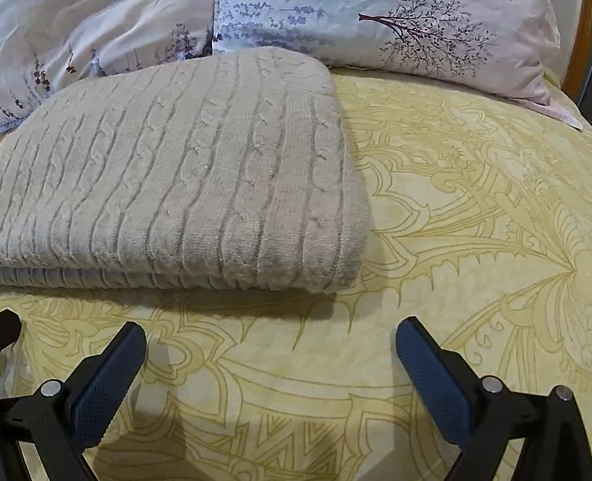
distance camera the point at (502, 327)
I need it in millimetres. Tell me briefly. About 113 mm from the camera.
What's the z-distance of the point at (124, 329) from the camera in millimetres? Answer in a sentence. It's roughly 94 mm from the lens.
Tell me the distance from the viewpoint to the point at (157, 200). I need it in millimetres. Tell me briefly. Looks like 105 mm.
